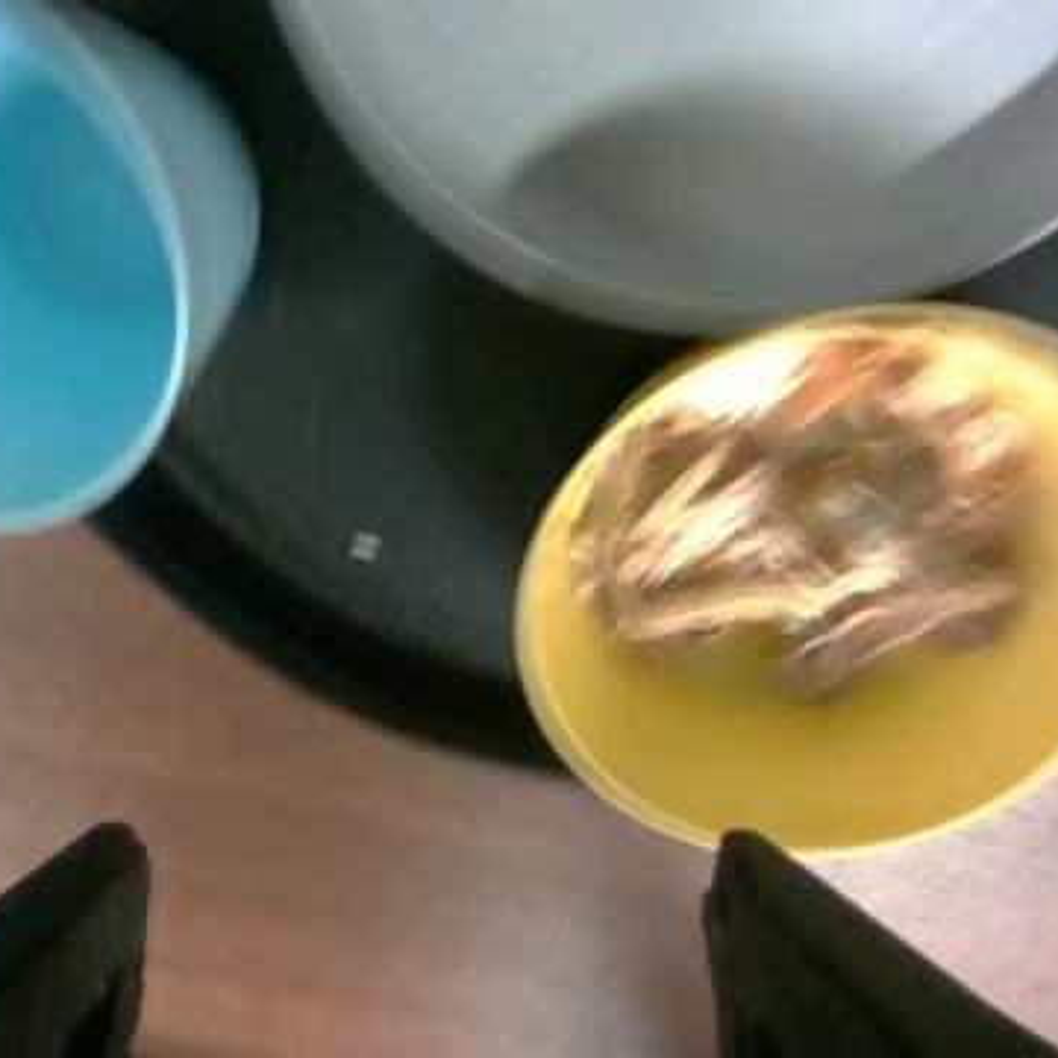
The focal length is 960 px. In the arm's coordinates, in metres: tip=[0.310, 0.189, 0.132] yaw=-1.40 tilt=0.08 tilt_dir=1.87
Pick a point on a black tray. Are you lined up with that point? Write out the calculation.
Black tray: at (407, 398)
Going straight down, the gripper lands at: (470, 422)
Error right in the picture ≈ -0.015 m
Error up in the picture ≈ 0.006 m
Picture right, in the arm's axes = (cos(yaw), sin(yaw)) = (cos(-1.40), sin(-1.40)) = (0.170, -0.985)
Picture up, in the arm's axes = (-sin(yaw), cos(yaw)) = (0.985, 0.170)
Move = error right × picture right + error up × picture up = -0.015 × (0.170, -0.985) + 0.006 × (0.985, 0.170) = (0.003, 0.016) m
New position = tip + move = (0.310, 0.189) + (0.003, 0.016) = (0.313, 0.205) m
Distance to move = √(0.003² + 0.016²) = 0.016 m
Lined up (within 0.02 m)? 0.016 < 0.02, so yes
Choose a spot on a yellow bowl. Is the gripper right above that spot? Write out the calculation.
Yellow bowl: at (856, 774)
Going straight down, the gripper lands at: (470, 422)
Error right in the picture ≈ 0.094 m
Error up in the picture ≈ -0.075 m
Picture right, in the arm's axes = (cos(yaw), sin(yaw)) = (cos(-1.40), sin(-1.40)) = (0.170, -0.985)
Picture up, in the arm's axes = (-sin(yaw), cos(yaw)) = (0.985, 0.170)
Move = error right × picture right + error up × picture up = 0.094 × (0.170, -0.985) + (-0.075) × (0.985, 0.170) = (-0.058, -0.105) m
New position = tip + move = (0.310, 0.189) + (-0.058, -0.105) = (0.252, 0.084) m
Distance to move = √((-0.058)² + (-0.105)²) = 0.120 m
Lined up (within 0.02 m)? 0.120 ≥ 0.02, so no
